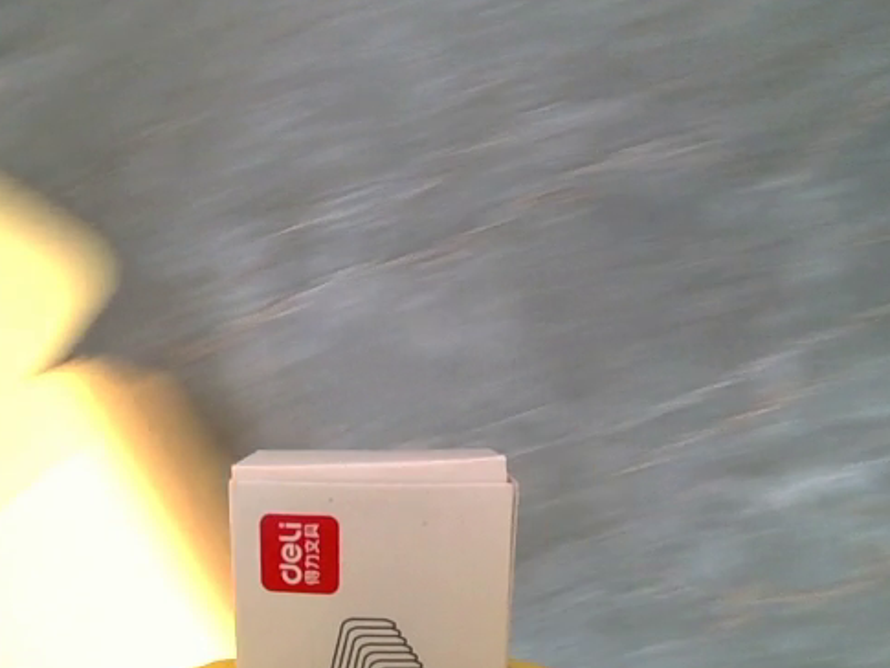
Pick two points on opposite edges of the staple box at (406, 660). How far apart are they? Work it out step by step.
Physical span ≈ 2.9 cm
Edges: (239, 660), (505, 660)
Apparent span = 505 - 239 = 266 px
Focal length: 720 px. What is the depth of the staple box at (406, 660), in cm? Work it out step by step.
Distance = focal length × physical span / apparent span = 720 × 2.9 / 266 = 7.8 cm
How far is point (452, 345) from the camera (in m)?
0.19
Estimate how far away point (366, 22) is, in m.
0.19
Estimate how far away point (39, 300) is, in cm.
21.5
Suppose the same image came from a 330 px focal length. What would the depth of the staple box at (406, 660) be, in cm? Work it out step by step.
Distance = focal length × physical span / apparent span = 330 × 2.9 / 266 = 3.6 cm
